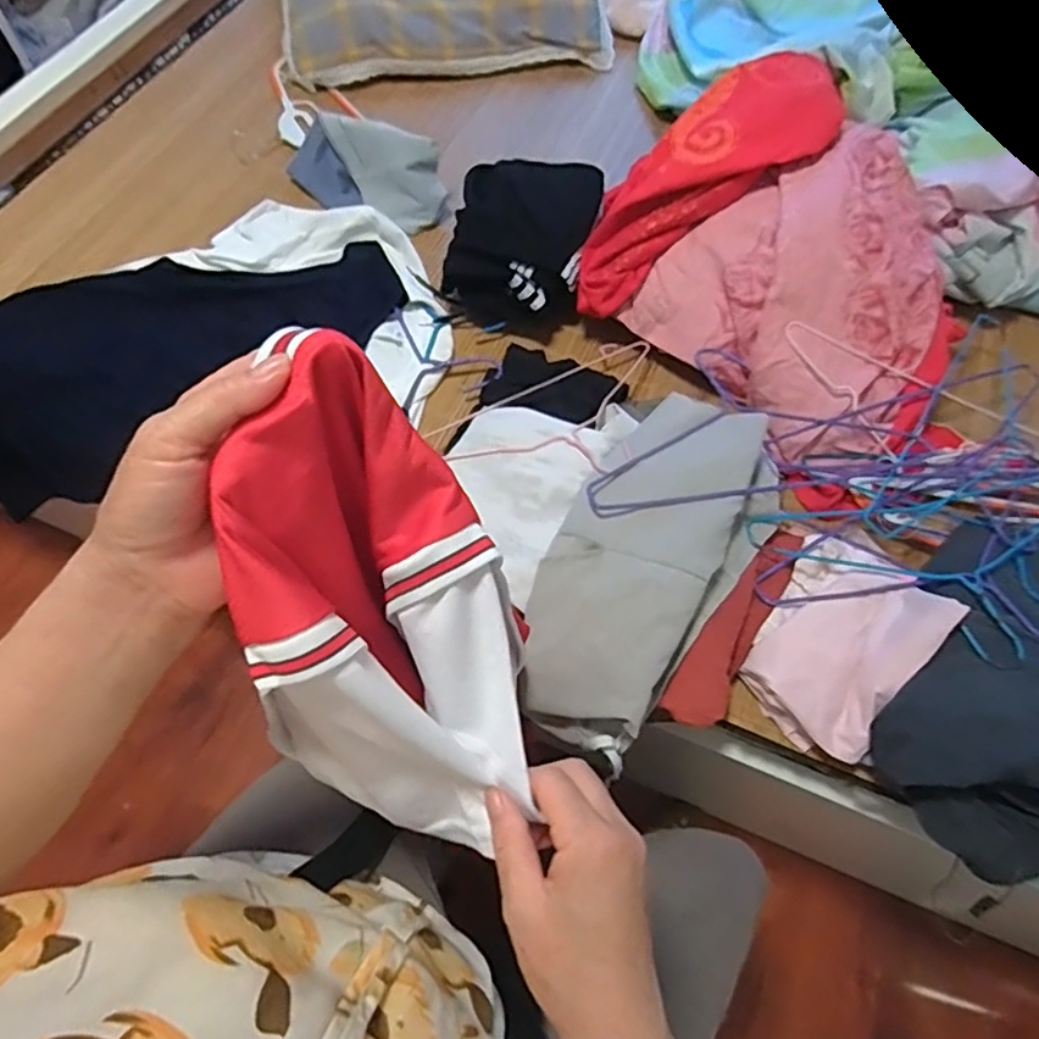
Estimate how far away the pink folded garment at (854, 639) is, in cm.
67.1
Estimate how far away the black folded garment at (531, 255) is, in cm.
88.3
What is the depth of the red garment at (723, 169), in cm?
83.4
